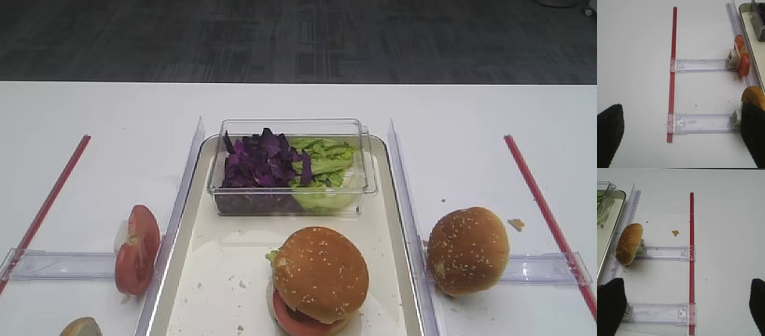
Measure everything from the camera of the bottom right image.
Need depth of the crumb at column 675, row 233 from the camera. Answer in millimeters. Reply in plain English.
The distance from the camera to the crumb at column 675, row 233 is 450 mm.
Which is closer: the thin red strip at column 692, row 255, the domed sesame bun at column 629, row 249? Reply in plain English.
When the thin red strip at column 692, row 255 and the domed sesame bun at column 629, row 249 are compared by distance to the camera, the closer is the domed sesame bun.
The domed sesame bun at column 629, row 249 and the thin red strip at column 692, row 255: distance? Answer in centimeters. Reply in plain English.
The distance from the domed sesame bun at column 629, row 249 to the thin red strip at column 692, row 255 is 14.1 cm.
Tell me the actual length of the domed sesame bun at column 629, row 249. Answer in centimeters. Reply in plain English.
The object referred to as the domed sesame bun at column 629, row 249 is roughly 8.4 cm long.
